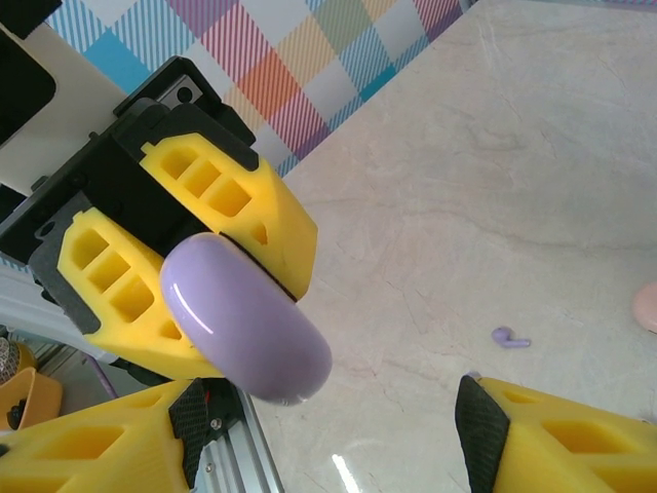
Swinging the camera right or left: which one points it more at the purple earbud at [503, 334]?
right

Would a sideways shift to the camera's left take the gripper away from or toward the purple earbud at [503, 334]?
away from

